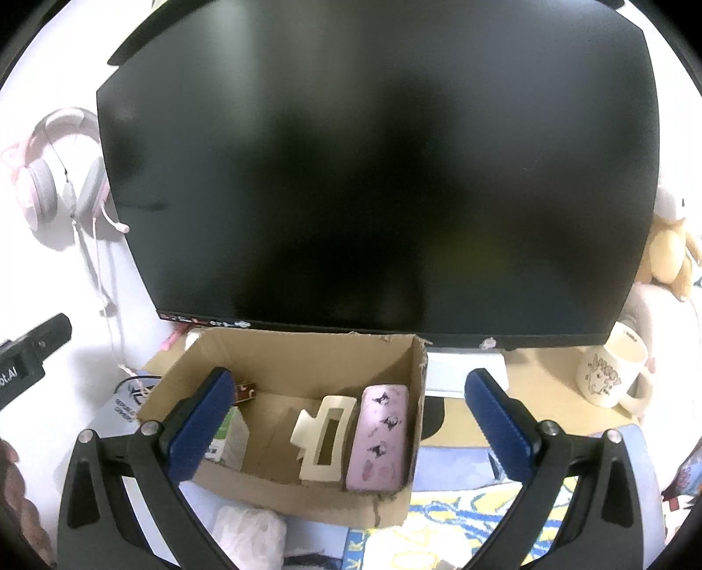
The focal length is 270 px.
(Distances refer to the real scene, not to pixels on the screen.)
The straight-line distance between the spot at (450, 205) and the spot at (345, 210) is 7.9 cm.
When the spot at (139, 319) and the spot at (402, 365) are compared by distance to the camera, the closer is the spot at (402, 365).
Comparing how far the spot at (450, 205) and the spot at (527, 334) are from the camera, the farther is the spot at (527, 334).
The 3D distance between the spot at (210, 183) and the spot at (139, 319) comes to 36.3 cm.
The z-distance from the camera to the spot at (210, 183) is 20.6 cm.
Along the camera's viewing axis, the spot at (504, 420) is 7.0 cm out.
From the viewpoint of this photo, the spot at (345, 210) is 19.9 cm away.
